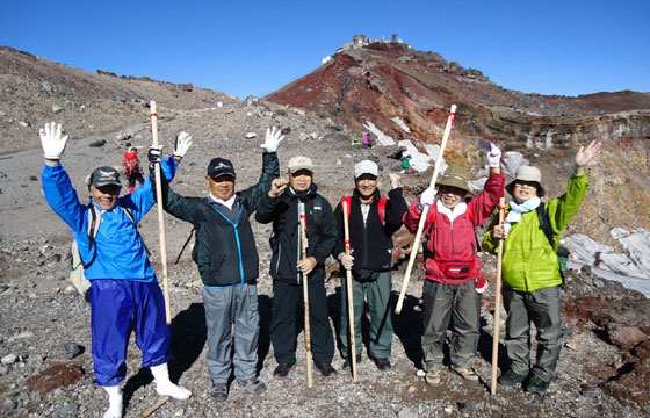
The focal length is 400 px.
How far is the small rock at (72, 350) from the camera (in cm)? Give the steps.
Edge pixels: (63, 350), (84, 350)
Real size ≈ 26.8 cm
Size in pixels = 84 - 63 = 21 px
Distance from the camera = focal length * real size / size in pixels = 400 * 26.8 / 21 = 510.5 cm
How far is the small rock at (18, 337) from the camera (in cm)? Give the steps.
Edge pixels: (7, 339), (33, 333)
Real size ≈ 37.1 cm
Size in pixels = sqrt((33 - 7)^2 + (339 - 333)^2) = 27 px
Distance from the camera = focal length * real size / size in pixels = 400 * 37.1 / 27 = 549.6 cm
